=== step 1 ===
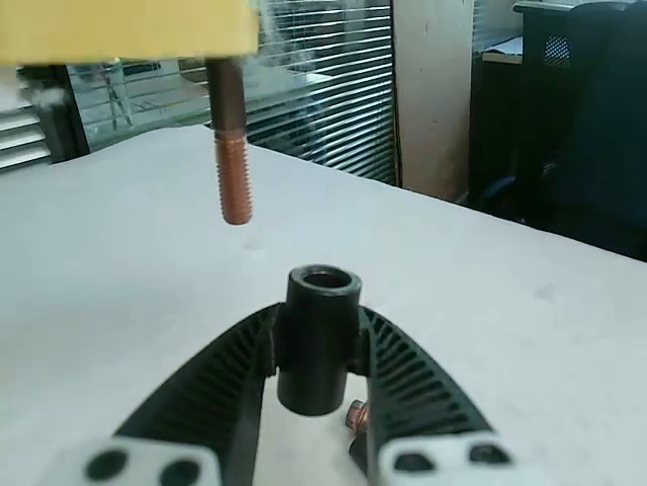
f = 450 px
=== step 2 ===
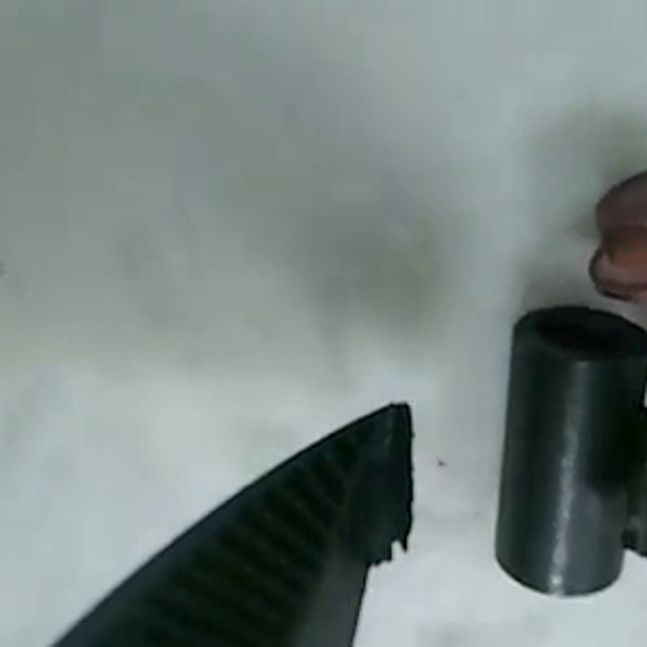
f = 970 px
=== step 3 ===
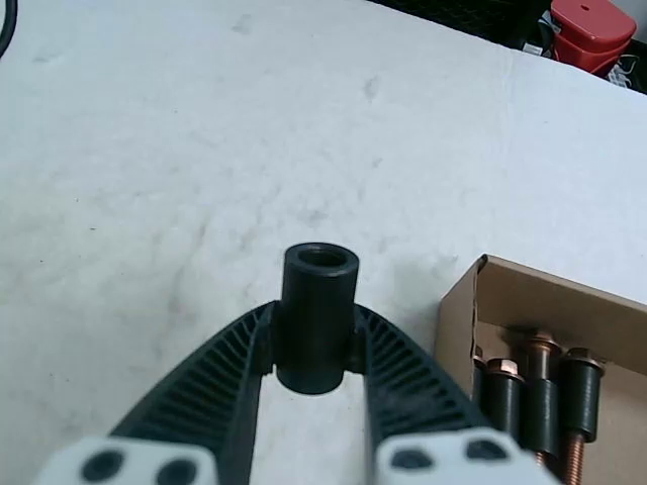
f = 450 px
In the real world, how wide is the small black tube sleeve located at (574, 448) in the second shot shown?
0.7 inches.
